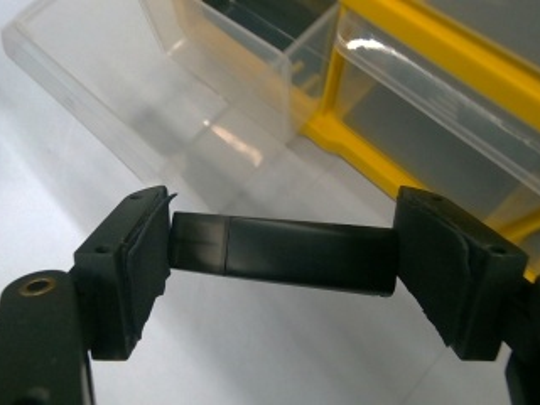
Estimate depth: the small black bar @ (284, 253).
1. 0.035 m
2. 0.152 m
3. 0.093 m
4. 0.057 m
3.
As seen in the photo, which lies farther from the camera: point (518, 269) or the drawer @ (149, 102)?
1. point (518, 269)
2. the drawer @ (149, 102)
2.
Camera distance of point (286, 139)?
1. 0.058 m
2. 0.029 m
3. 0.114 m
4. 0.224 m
4.
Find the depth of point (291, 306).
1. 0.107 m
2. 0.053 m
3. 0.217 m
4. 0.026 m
3.
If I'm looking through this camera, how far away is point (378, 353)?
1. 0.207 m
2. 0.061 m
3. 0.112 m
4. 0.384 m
1.
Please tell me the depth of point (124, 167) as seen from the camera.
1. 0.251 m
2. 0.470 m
1.
